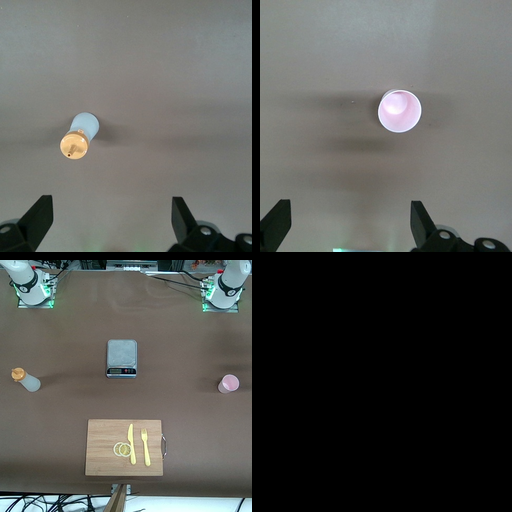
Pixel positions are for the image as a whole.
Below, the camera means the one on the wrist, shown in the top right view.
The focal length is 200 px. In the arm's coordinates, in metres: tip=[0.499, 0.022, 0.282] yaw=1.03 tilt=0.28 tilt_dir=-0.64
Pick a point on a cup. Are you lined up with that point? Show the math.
Cup: at (400, 111)
Where the gripper would land: (363, 107)
Gap right in the picture ≈ 0.081 m
Gap up in the picture ≈ -0.011 m
Picture right, in the arm's axes = (cos(yaw), sin(yaw)) = (cos(1.03), sin(1.03)) = (0.515, 0.857)
Picture up, in the arm's axes = (-sin(yaw), cos(yaw)) = (-0.857, 0.515)
Move = gap right × picture right + gap up × picture up = 0.081 × (0.515, 0.857) + (-0.011) × (-0.857, 0.515) = (0.051, 0.064) m
Target = tip + move = (0.499, 0.022) + (0.051, 0.064) = (0.550, 0.086) m
Distance to move = √(0.051² + 0.064²) = 0.082 m
Lined up (within 0.02 m)? 0.082 ≥ 0.02, so no
